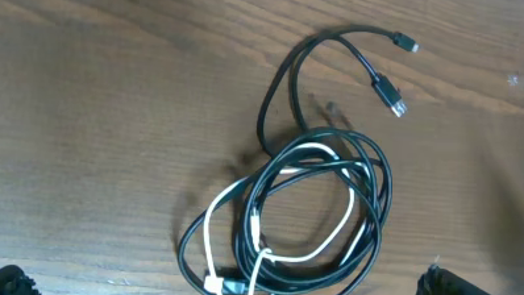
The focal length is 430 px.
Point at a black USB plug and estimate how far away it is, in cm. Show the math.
Pixel: (389, 92)
Endpoints: (375, 79), (404, 111)
Size in pixels = √((404 - 375)² + (111 - 79)²) = 43 px
Actual size ≈ 4.2 cm
Depth = focal length · actual size / size in pixels = 430 · 4.2 / 43 = 42.0 cm
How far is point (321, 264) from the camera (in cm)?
35.8
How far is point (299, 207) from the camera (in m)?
0.36
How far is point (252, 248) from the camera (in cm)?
30.3
